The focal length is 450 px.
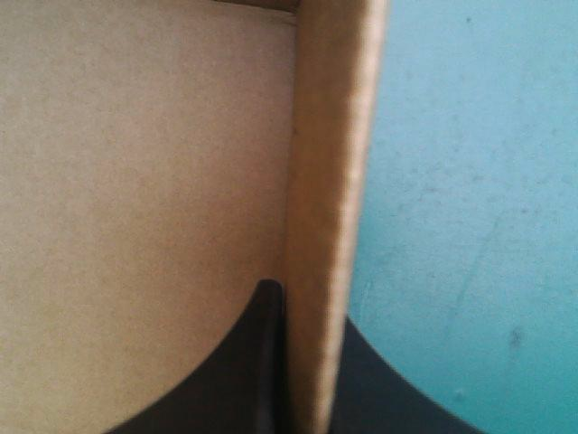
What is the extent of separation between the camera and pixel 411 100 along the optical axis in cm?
20.2

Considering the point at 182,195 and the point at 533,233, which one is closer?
the point at 182,195

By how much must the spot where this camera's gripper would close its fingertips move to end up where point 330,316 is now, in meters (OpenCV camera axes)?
(0.006, -0.011, -0.043)

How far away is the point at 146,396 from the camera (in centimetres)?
18.0

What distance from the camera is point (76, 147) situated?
0.558 ft

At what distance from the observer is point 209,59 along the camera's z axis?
168 millimetres

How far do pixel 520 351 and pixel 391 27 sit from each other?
0.16m

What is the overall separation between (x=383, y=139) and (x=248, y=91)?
0.07 meters

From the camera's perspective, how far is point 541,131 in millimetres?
202

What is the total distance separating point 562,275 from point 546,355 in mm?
38

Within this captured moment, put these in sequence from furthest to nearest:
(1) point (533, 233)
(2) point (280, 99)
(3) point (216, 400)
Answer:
(1) point (533, 233)
(2) point (280, 99)
(3) point (216, 400)

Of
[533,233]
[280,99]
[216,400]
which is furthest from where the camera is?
[533,233]

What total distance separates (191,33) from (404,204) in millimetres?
117

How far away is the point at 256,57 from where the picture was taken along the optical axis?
0.551ft

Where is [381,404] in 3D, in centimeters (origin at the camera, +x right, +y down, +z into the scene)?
(1.4, 3.1, 6.7)

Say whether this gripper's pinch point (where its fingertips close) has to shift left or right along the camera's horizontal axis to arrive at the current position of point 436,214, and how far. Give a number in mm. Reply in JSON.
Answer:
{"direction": "right", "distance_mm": 67}

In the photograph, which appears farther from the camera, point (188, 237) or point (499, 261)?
point (499, 261)

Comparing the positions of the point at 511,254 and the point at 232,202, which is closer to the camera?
the point at 232,202

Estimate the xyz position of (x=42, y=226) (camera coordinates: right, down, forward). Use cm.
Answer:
(-9.4, 1.2, 17.3)

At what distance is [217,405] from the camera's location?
6.6 cm

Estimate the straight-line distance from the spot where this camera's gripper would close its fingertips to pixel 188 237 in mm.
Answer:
65

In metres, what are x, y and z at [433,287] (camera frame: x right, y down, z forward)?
(0.068, 0.042, 0.208)

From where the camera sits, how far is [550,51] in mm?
200

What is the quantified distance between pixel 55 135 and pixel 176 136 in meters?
0.05

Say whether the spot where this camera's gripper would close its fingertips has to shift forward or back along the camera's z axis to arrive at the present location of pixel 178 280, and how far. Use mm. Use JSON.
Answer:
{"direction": "forward", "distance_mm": 50}

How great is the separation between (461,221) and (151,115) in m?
0.14

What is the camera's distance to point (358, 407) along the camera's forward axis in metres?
0.07
